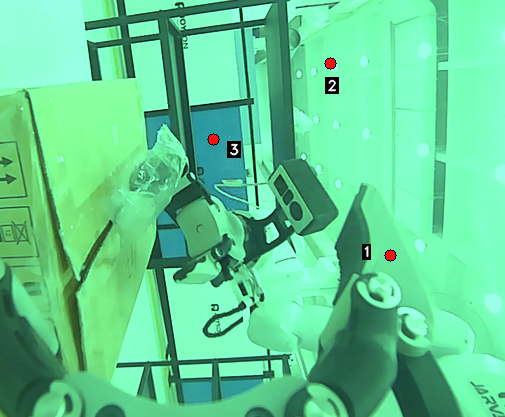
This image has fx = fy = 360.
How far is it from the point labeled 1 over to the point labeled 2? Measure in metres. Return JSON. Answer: {"result_m": 6.82}
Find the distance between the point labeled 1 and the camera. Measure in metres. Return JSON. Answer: {"result_m": 0.10}
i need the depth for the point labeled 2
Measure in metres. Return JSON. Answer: {"result_m": 6.29}
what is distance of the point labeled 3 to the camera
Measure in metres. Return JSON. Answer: {"result_m": 3.22}
